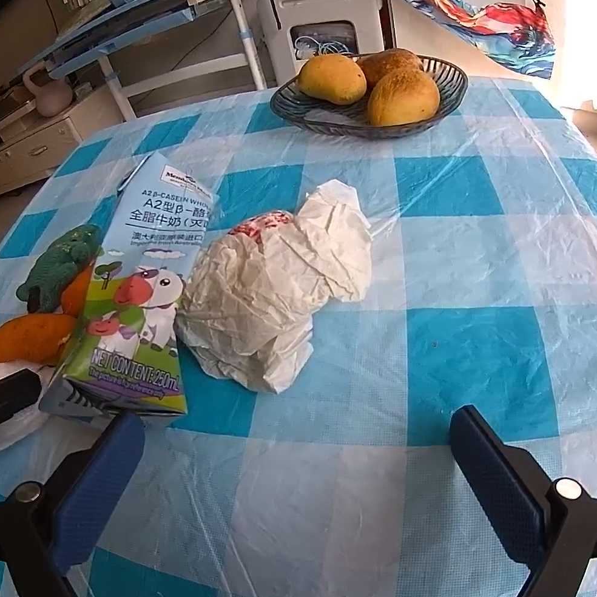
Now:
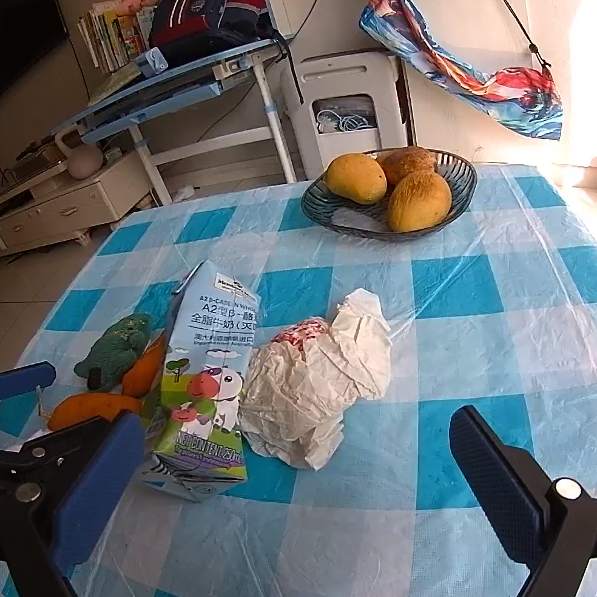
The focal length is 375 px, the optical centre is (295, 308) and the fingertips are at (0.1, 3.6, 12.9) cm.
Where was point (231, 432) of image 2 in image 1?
[164, 349]
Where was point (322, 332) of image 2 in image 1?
[286, 221]
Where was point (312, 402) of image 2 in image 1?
[271, 303]
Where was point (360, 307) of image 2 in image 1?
[334, 198]
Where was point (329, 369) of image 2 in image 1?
[292, 262]
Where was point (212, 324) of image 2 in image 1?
[154, 222]
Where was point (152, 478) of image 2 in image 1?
[75, 411]
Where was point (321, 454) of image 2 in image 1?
[285, 372]
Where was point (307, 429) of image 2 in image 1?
[266, 339]
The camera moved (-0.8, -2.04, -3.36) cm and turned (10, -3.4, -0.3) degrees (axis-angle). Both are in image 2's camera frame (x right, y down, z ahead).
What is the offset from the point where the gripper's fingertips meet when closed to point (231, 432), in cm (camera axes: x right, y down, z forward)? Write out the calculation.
Match in image 1: (164, 349)
Lens distortion: small
With the camera's turn undone = (164, 349) rotated by (-10, 3.4, 0.3) degrees = (184, 415)
Shift in x = 184 - 231 = -47 px
Pixels from centre = 184 - 295 = -111 px
Depth = (focal length * move right - pixels from centre * move ahead) / shift = (375 * (-0.8) - (-111) * (-3.36)) / (-47) = (-300 - 372.96) / (-47) = -672.96 / (-47) = 14.3 cm
Right of the camera ≈ -2.6 cm
Down from the camera ≈ 5.0 cm
Offset = (right, down, depth) - fingertips = (-2.6, 5.0, 14.3) - (0.1, 3.6, 12.9) = (-2.7, 1.4, 1.4) cm
Is that point where the fingertips would close? maybe
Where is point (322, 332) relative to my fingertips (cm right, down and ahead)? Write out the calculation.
Match in image 1: (286, 221)
Lens distortion: small
With the camera's turn undone = (286, 221) rotated by (-10, 3.4, 0.3) degrees = (309, 288)
Shift in y = 288 - 332 = -44 px
Pixels from centre = 288 - 308 = -20 px
Depth = (focal length * move down - pixels from centre * move ahead) / shift = (375 * (-2.04) - (-20) * (-3.36)) / (-44) = (-765 - 67.2) / (-44) = -832.2 / (-44) = 18.9 cm
Right of the camera = (x - centre x) * depth / focal length = (322 - 295) * 18.9 / 375 = 1.4 cm
Down from the camera = (y - centre y) * depth / focal length = (332 - 308) * 18.9 / 375 = 1.2 cm
Offset = (right, down, depth) - fingertips = (1.4, 1.2, 18.9) - (0.1, 3.6, 12.9) = (1.3, -2.4, 6.0) cm
Is that point where the fingertips would close? no
